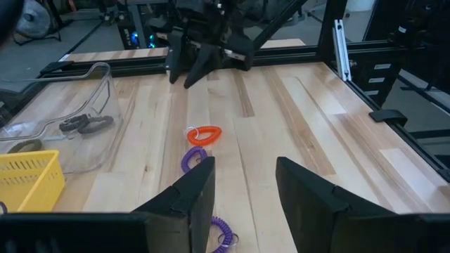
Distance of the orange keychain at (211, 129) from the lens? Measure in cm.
41.1 cm
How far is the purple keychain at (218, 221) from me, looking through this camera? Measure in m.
0.279 m
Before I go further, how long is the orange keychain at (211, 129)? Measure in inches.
2.3 in
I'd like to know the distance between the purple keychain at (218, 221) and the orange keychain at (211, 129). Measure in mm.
174 mm
